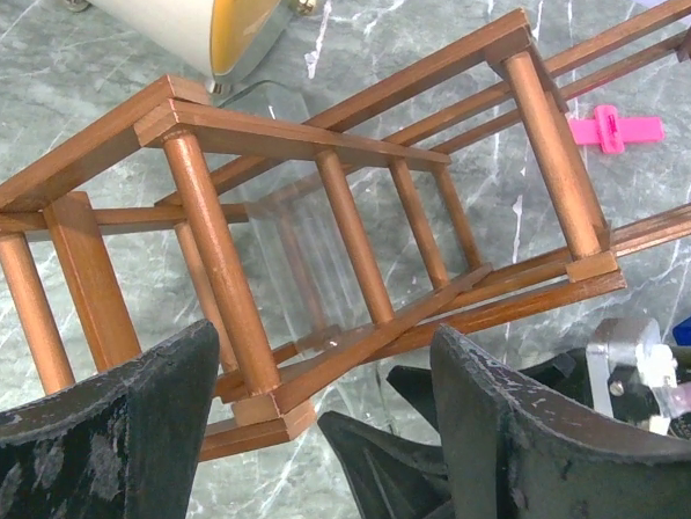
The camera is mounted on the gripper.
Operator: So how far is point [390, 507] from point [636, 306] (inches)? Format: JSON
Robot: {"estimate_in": 15.0}
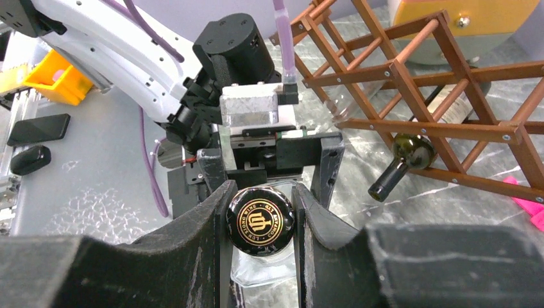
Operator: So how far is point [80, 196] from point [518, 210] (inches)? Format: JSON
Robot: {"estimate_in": 34.4}
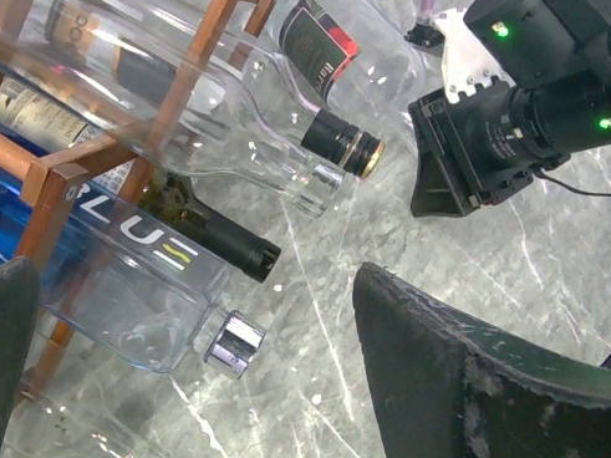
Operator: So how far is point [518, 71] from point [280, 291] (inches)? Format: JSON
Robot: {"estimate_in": 9.6}
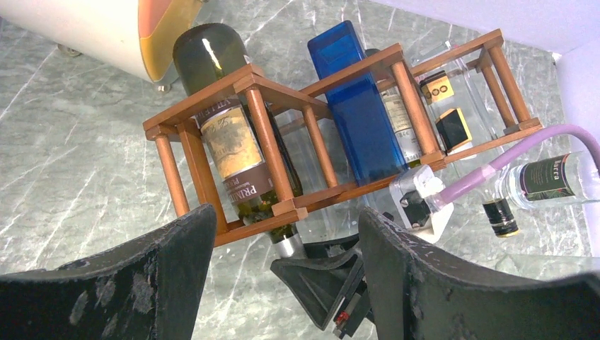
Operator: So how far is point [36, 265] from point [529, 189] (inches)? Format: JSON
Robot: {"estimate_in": 31.3}
